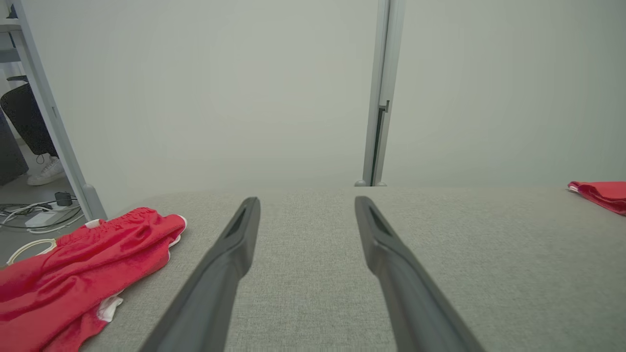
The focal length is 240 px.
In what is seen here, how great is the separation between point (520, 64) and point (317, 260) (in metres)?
0.834

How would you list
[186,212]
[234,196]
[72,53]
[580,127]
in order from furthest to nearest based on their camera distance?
1. [580,127]
2. [72,53]
3. [234,196]
4. [186,212]

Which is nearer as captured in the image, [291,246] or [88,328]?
[88,328]

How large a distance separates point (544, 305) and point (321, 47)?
70.1cm

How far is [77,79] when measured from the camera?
68.1 cm

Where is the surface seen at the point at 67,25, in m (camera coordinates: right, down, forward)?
(-0.688, -0.454, 0.617)

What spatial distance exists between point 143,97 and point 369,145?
72.0cm

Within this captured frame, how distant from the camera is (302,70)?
68.7 centimetres

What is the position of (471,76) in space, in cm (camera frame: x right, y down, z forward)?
(45.9, -32.5, 68.0)

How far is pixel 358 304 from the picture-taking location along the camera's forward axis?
0.762 ft

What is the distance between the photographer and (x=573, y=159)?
78.8 centimetres

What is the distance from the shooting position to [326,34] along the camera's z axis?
0.648 meters

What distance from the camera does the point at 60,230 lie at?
1.078 m

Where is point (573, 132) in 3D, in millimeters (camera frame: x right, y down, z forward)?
(857, -182, 747)

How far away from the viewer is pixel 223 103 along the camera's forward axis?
2.371 feet

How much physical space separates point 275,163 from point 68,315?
2.124ft

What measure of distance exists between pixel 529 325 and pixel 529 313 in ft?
0.048

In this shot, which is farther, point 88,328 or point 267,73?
point 267,73

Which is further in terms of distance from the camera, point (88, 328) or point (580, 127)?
point (580, 127)

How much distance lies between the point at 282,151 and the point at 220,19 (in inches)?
15.74

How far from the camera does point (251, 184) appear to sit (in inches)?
32.84

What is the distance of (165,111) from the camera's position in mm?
730

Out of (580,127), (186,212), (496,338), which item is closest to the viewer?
(496,338)
